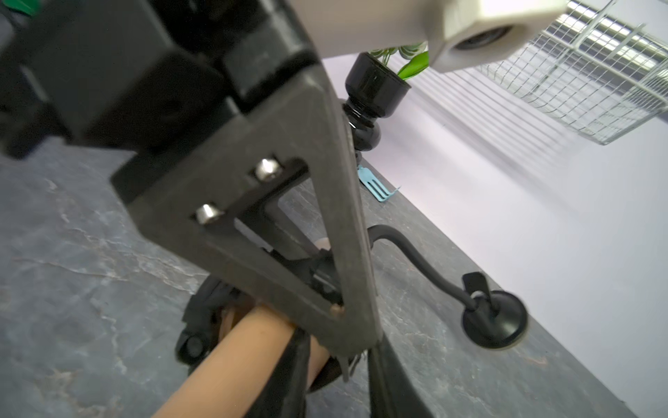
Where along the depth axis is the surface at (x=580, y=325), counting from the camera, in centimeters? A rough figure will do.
The distance between the lens and the surface at (x=580, y=325) is 43 cm.
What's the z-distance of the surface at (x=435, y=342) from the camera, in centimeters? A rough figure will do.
In this image, the depth of the surface at (x=435, y=342) is roughly 27 cm.
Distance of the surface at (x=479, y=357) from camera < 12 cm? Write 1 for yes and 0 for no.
0
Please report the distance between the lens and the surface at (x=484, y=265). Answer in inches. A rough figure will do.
Measured from the camera, the surface at (x=484, y=265) is 20 in away.
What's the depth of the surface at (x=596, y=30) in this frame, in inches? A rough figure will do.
The camera sees the surface at (x=596, y=30) at a depth of 14 in.
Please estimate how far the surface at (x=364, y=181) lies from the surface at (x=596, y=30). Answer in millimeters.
The distance of the surface at (x=364, y=181) from the surface at (x=596, y=30) is about 417 mm.
